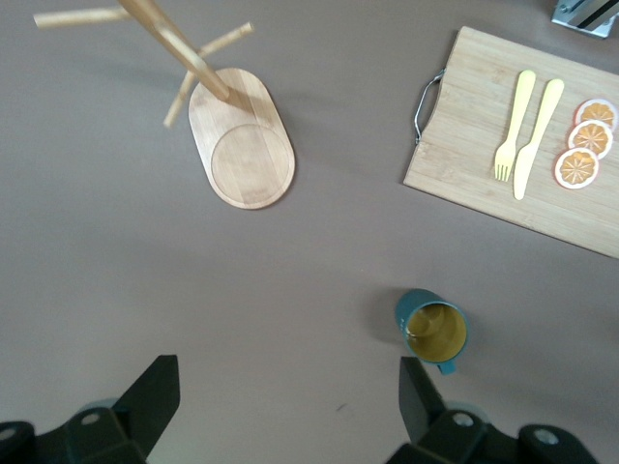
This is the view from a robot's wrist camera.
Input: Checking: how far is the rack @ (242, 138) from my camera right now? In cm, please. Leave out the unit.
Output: 57
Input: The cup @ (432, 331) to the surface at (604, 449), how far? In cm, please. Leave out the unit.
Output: 32
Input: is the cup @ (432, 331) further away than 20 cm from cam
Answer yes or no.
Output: Yes
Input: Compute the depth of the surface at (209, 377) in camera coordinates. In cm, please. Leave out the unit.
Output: 60
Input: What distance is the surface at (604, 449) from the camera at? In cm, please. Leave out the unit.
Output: 56
